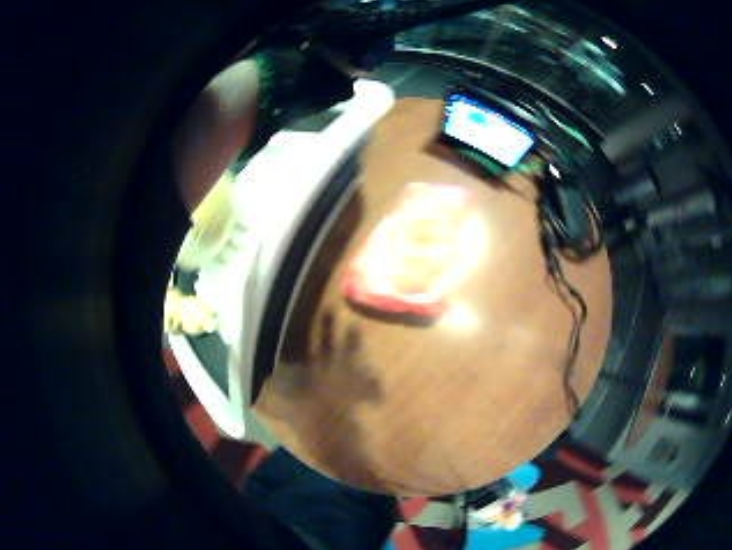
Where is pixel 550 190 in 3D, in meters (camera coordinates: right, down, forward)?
(0.257, -0.134, 0.163)

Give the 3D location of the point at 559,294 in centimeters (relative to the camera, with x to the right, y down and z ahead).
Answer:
(26.2, 2.8, 16.1)

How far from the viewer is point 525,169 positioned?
19.7 cm

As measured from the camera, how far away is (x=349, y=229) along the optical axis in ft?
0.776

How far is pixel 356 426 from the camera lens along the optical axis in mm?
203

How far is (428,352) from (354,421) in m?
0.141

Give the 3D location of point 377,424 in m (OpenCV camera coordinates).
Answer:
(-0.002, 0.190, 0.197)

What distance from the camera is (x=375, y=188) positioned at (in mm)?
239

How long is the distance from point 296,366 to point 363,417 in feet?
0.353

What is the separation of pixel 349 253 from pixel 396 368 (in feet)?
0.479

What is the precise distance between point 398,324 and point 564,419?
0.353 metres

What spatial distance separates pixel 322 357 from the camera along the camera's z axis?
0.225 m

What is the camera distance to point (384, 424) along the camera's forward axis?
195mm

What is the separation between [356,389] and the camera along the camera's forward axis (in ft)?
0.687

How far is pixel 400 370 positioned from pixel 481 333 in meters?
0.105

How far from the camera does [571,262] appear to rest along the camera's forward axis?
6.39 inches

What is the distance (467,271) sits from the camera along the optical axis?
202 millimetres

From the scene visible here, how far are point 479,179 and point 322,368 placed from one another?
1.099 feet

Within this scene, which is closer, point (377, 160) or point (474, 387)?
point (474, 387)
